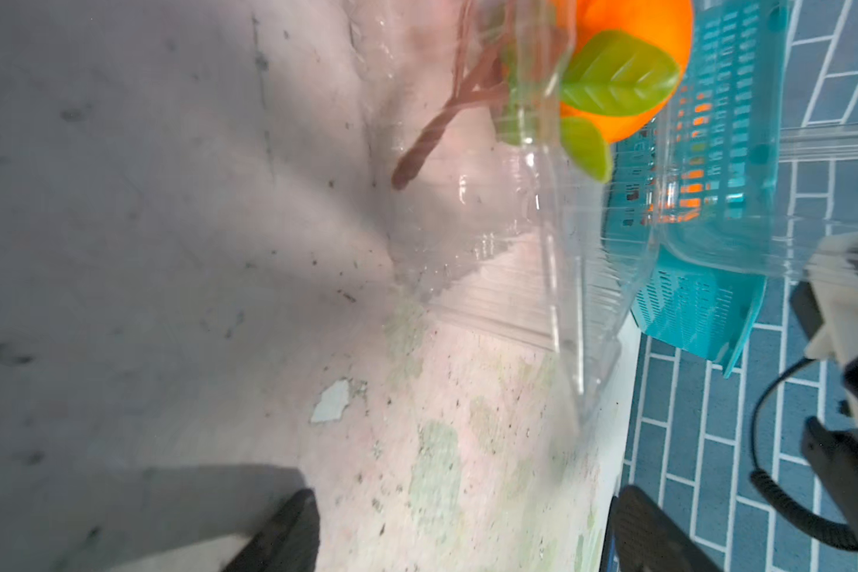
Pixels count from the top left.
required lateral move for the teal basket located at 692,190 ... right
